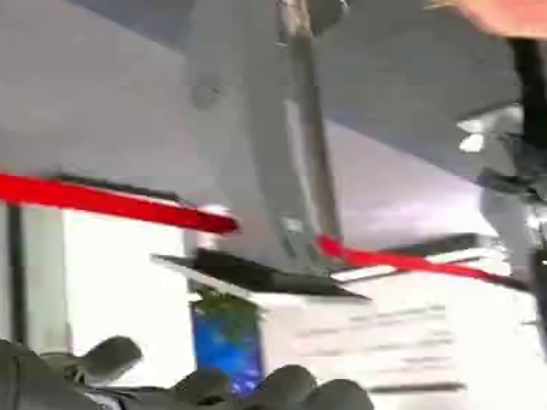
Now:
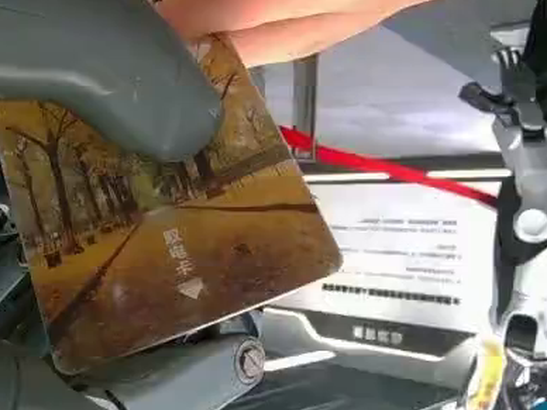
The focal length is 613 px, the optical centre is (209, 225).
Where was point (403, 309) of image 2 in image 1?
[411, 403]
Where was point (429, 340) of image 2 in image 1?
out of view
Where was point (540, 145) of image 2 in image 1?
out of view
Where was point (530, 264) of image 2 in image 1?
out of view
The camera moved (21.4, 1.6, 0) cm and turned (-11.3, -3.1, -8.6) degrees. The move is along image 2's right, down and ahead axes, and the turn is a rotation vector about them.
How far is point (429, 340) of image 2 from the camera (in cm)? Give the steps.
Match in image 1: out of view, so can't triangulate
Depth ≈ 731.7 cm
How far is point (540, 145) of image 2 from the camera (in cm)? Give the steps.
Match in image 1: out of view, so can't triangulate
Depth ≈ 152.0 cm
